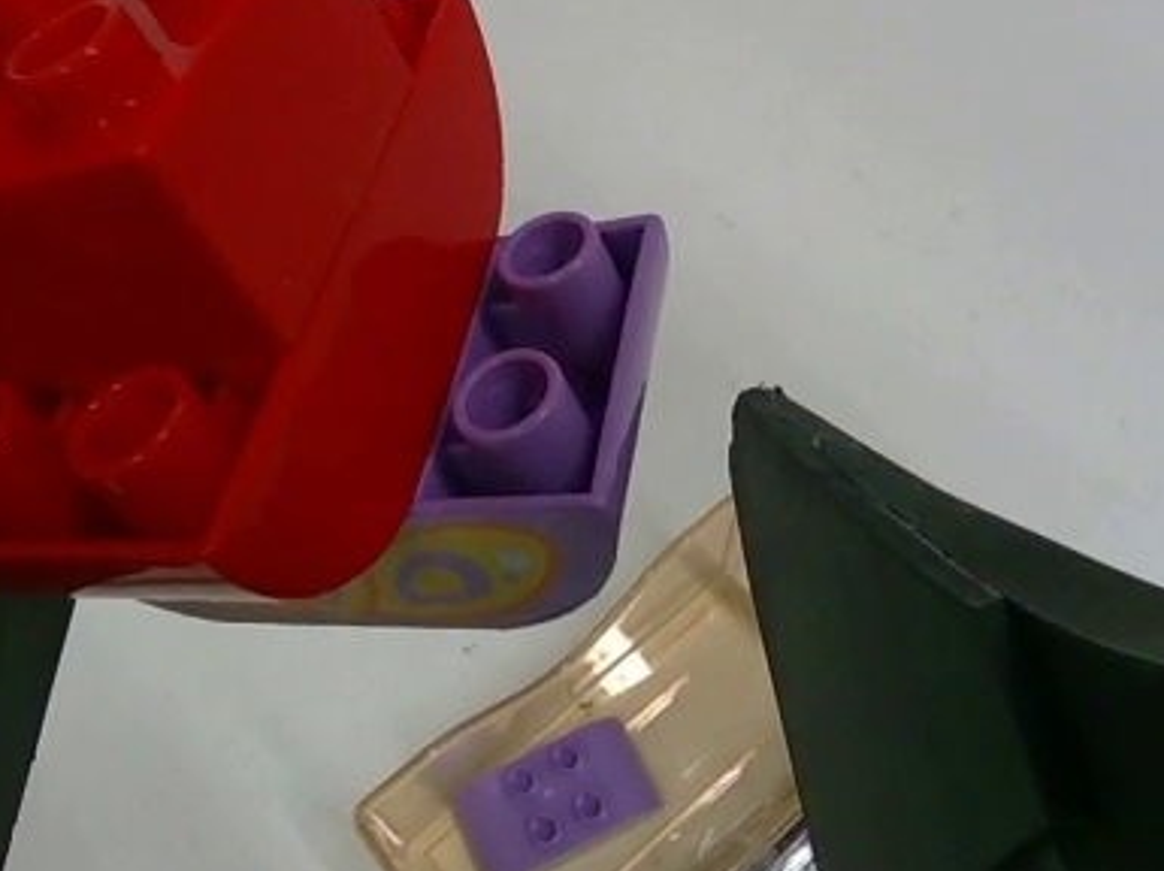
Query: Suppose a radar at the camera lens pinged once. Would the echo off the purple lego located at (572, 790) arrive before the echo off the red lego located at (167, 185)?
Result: no
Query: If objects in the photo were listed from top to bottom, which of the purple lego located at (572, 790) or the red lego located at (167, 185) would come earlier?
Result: the red lego
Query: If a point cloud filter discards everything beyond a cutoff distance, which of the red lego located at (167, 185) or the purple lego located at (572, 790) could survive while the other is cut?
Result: the red lego
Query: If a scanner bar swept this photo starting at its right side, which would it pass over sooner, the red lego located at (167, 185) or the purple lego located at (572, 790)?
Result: the purple lego
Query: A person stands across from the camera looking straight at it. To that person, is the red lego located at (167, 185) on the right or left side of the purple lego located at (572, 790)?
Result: right
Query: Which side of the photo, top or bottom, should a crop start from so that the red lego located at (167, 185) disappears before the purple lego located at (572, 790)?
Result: top
